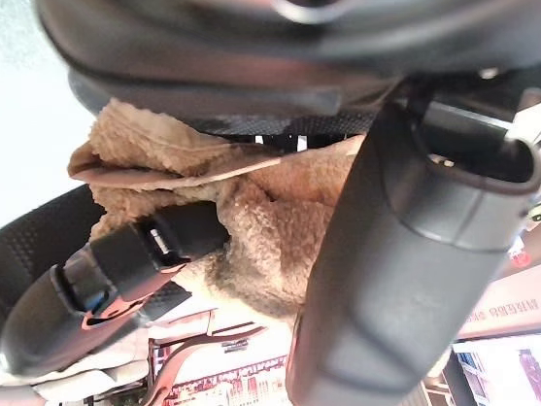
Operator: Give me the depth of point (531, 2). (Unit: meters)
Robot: Roughly 0.041 m.
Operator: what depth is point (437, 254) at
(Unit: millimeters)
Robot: Roughly 58 mm.
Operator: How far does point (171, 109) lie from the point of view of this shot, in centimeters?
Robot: Roughly 7.1 cm.
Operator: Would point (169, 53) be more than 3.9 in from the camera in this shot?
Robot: No.
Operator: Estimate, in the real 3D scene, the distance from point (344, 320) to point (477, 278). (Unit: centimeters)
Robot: Roughly 3.3 cm.
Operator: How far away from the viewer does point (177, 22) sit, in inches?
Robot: Roughly 2.1 in.
